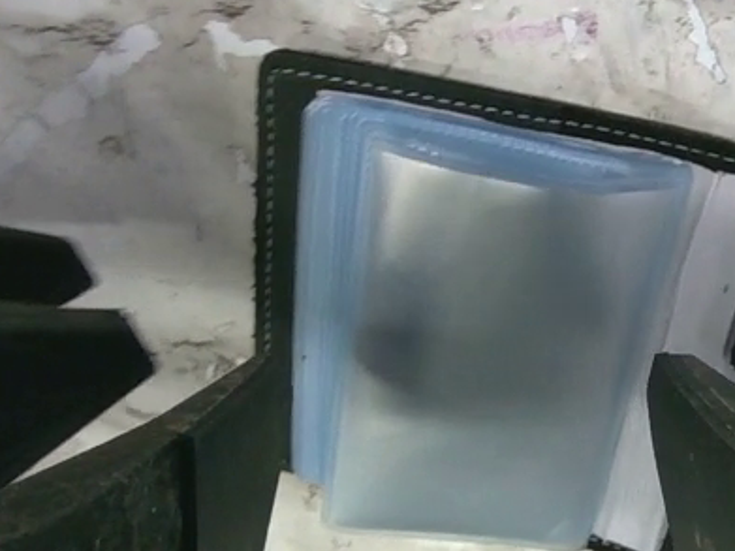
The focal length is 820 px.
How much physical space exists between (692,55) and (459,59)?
43 mm

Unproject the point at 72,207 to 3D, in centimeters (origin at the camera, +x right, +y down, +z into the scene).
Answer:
(-6.5, -1.5, 19.7)

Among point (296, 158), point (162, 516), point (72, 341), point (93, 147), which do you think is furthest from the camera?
point (93, 147)

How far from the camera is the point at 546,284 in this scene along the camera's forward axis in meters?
0.155

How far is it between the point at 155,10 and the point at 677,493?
13.3cm

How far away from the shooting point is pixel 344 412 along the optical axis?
0.580 feet

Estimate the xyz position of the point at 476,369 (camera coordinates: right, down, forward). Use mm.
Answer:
(23, 19, 166)

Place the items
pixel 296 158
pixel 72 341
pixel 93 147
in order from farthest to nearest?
pixel 93 147
pixel 296 158
pixel 72 341

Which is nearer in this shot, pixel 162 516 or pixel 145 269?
pixel 162 516

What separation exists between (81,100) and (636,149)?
116 mm

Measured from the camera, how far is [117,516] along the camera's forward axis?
0.285 ft

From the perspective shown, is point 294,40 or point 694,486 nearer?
point 694,486

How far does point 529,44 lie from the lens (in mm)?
146

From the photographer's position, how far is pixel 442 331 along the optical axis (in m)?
0.165

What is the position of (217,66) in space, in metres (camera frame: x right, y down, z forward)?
(-0.029, -0.042, 0.170)

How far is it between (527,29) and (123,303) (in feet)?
0.382

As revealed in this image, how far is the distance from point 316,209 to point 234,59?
0.034 m

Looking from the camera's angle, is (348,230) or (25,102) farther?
(25,102)

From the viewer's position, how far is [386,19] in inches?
6.05

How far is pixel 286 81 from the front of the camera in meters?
0.158

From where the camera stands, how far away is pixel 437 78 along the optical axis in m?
0.154

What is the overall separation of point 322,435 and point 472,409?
38 millimetres

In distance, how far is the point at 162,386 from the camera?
213mm
